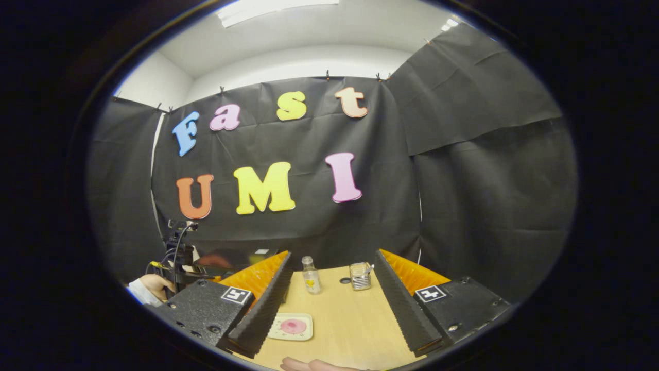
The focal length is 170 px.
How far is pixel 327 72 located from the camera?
96.3cm

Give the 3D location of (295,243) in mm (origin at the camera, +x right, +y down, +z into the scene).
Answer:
(-195, 345, 866)

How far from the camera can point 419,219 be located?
35.79 inches

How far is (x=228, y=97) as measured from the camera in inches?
33.88

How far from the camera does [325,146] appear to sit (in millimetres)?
922

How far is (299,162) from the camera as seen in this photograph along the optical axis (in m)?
0.913

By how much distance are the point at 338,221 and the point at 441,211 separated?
0.570 metres

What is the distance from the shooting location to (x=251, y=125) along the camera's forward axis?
2.912 ft

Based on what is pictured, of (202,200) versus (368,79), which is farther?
(368,79)

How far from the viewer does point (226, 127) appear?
0.856 metres

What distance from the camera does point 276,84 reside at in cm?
91.8

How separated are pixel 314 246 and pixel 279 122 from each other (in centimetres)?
85.2

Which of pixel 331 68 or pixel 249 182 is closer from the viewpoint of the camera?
pixel 249 182

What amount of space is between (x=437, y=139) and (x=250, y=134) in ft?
3.463

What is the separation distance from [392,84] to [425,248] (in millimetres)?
1264

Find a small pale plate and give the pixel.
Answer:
(304, 334)

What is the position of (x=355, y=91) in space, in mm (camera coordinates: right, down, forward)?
(172, -773, 966)

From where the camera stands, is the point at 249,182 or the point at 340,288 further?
the point at 249,182
